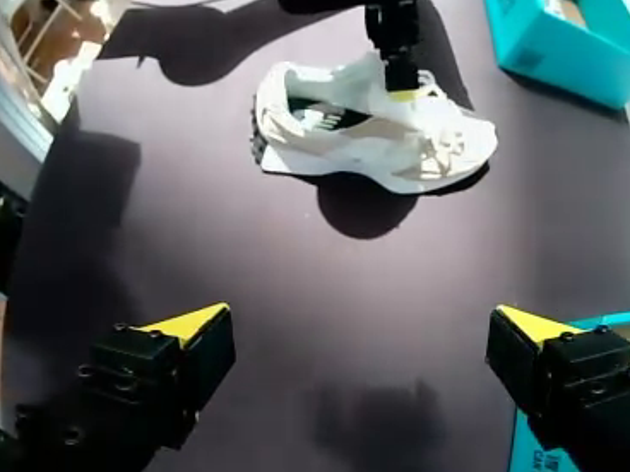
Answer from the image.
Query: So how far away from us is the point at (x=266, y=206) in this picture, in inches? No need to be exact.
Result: It's 16 inches away.
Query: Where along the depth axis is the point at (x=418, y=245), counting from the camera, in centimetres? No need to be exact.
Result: Roughly 40 centimetres.
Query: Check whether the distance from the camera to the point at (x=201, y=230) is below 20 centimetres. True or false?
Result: False.
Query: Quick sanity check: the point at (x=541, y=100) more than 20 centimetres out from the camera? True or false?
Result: True.
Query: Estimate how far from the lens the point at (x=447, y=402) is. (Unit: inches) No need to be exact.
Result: I'd say 14 inches.
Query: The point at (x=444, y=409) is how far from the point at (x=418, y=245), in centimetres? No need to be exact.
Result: Estimated: 19 centimetres.
